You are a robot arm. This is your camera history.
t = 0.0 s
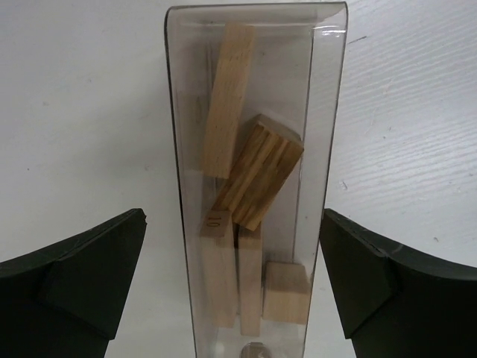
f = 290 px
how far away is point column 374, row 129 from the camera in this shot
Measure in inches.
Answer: 7 in
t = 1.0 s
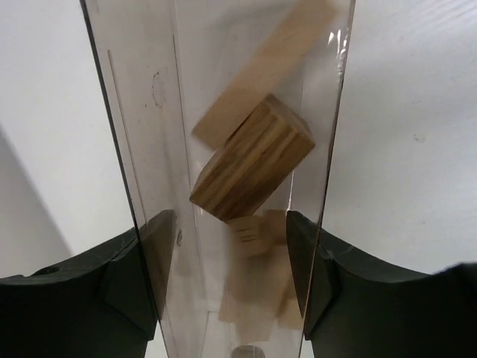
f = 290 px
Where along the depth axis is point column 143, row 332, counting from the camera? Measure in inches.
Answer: 4 in
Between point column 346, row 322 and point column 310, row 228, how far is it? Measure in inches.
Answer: 2 in
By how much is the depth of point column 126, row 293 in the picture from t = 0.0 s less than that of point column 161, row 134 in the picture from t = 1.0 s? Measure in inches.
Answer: 1 in
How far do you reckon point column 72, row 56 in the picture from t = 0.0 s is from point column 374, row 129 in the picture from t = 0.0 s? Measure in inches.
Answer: 7 in
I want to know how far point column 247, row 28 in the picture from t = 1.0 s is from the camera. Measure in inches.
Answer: 6 in
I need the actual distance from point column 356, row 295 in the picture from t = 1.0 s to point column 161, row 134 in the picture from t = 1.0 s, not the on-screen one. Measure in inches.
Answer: 5 in
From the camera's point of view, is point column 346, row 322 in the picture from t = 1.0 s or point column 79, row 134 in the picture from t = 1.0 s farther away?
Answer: point column 79, row 134 in the picture from t = 1.0 s
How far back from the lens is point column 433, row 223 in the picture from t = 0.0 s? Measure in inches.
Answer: 8 in
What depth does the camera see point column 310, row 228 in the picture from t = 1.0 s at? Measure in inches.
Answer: 4 in
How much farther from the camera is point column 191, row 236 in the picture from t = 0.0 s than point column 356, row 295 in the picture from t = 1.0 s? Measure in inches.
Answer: 6 in
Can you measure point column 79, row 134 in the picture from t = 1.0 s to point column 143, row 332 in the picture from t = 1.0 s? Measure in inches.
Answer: 10 in
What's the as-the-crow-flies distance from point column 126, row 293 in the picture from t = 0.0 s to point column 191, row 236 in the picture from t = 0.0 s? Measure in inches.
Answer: 4 in
